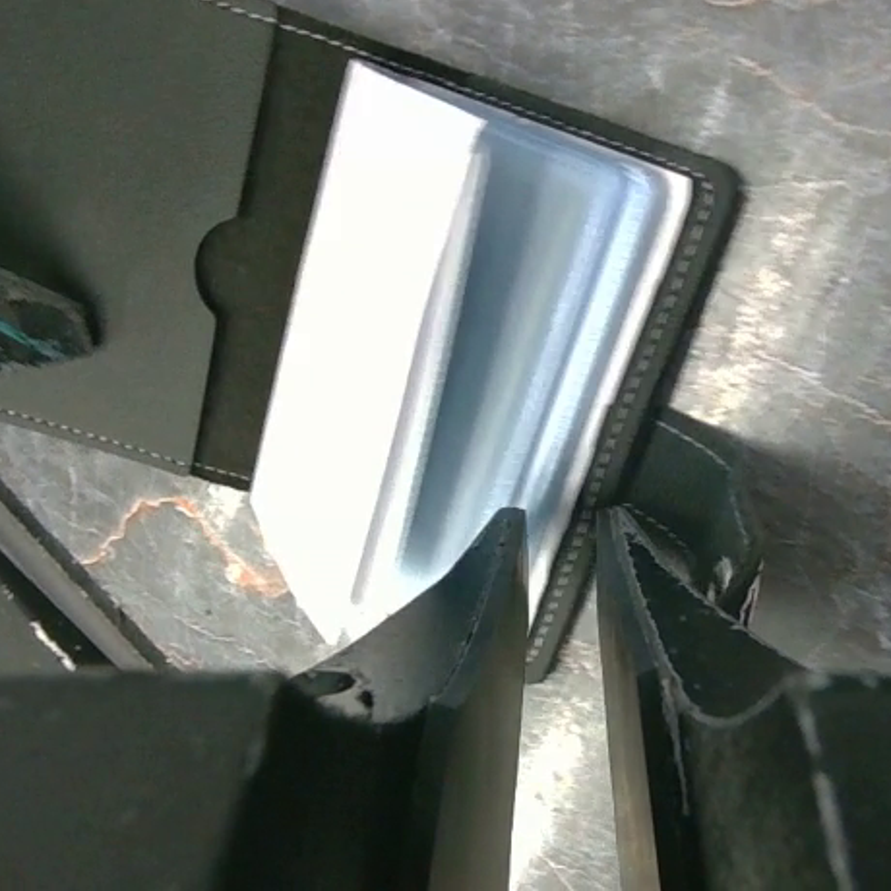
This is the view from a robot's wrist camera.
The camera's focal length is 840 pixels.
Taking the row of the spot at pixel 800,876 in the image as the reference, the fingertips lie above it.
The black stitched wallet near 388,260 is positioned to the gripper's left.
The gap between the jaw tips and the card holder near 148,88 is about 117 millimeters.
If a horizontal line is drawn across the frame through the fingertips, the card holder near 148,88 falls above it.
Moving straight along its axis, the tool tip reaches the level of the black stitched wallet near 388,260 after 37 millimeters.
